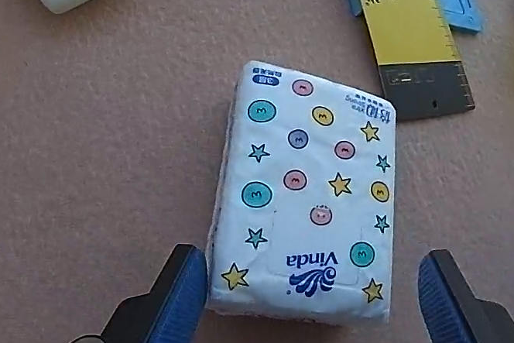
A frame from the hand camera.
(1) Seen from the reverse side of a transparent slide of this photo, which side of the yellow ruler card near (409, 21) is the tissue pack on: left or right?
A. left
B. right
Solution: B.
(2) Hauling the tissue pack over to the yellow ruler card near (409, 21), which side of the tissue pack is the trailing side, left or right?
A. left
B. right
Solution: A.
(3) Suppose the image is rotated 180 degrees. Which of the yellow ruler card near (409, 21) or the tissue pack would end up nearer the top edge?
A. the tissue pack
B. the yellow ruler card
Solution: A.
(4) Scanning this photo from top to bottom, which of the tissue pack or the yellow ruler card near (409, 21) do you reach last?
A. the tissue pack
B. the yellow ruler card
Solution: A.
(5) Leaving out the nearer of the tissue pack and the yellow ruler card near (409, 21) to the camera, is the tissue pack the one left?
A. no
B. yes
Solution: A.
